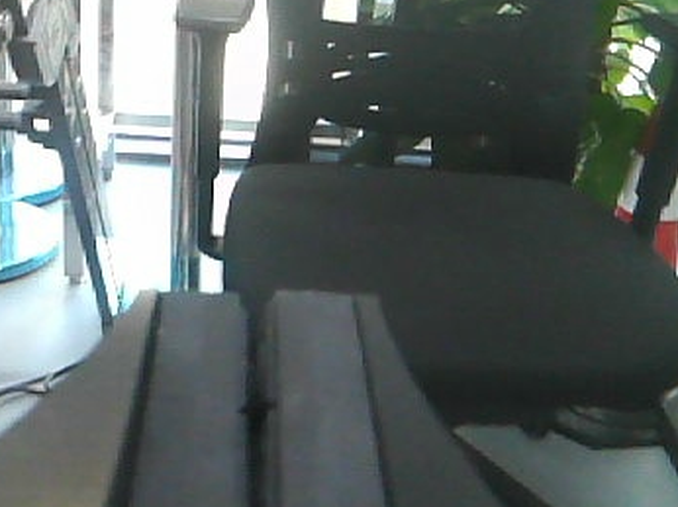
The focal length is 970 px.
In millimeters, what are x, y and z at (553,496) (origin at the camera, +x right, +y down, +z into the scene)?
(301, 342, 1475)

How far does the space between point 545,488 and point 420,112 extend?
0.580 meters

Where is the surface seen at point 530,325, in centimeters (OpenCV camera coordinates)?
(18.4, 6.8, 98.6)

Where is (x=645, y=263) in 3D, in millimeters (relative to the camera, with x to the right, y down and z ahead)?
(335, 8, 1122)

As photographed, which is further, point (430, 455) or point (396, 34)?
point (396, 34)

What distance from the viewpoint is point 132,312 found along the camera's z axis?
11.2 cm

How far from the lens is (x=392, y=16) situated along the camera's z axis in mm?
1323

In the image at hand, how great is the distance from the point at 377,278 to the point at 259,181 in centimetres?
26.4

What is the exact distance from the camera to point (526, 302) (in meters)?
1.023

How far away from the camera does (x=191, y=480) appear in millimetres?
86

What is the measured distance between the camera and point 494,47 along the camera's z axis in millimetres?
1297

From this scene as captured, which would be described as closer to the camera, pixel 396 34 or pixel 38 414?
pixel 38 414

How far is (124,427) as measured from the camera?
8.8cm

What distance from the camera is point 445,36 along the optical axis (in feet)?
4.218

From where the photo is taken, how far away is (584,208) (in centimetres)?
126.1

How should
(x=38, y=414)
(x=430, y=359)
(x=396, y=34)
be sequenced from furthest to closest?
(x=396, y=34) > (x=430, y=359) > (x=38, y=414)

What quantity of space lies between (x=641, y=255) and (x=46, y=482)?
3.716ft

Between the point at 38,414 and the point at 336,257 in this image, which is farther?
the point at 336,257

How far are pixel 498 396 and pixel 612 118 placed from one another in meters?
0.687

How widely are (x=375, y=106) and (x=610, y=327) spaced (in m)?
0.464

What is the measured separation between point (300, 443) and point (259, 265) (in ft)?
3.072

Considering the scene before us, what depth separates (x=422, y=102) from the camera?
132.2 cm

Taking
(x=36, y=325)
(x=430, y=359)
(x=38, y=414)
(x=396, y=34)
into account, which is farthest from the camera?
(x=36, y=325)
